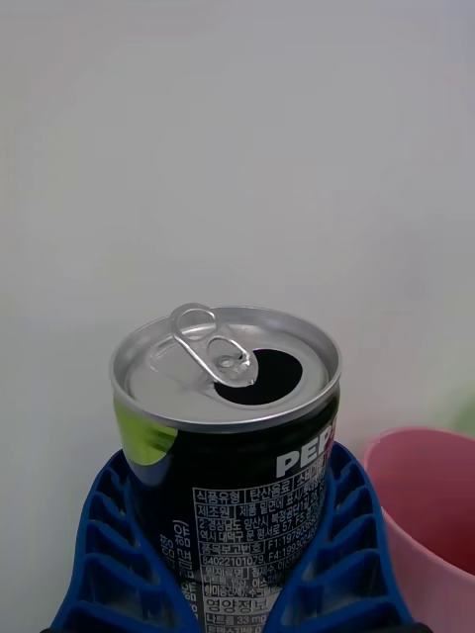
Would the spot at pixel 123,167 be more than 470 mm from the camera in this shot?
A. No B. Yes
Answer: A.
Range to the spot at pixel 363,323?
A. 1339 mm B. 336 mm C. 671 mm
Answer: B.
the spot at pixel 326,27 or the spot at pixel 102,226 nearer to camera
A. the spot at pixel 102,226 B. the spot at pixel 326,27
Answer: A.
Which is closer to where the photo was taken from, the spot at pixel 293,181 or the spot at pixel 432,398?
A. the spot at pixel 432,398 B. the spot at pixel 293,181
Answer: B.
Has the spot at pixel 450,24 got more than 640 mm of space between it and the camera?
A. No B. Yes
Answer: A.
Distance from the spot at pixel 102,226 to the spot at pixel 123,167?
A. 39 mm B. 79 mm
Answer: A.
